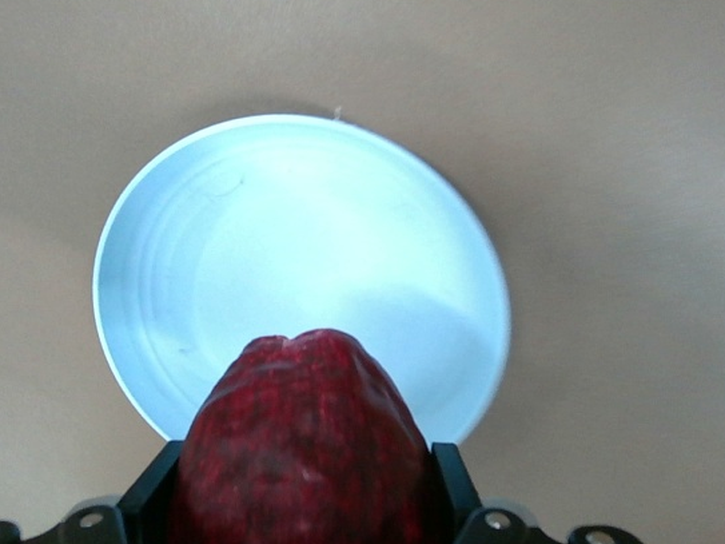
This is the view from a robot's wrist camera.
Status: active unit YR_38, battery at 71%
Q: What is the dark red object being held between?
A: Two black gripper fingers
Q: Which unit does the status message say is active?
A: The active unit is YR_38.
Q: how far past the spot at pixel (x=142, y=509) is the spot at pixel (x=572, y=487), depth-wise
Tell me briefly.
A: Just about 18.0 centimetres.
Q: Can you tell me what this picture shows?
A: A black gripper holds a shiny, dark red object that looks like an apple in front of a round, pale blue plate.
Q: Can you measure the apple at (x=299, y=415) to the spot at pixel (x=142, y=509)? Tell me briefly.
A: Somewhere around 4.2 centimetres.
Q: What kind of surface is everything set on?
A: It is a plain, smooth, beige-brown surface.
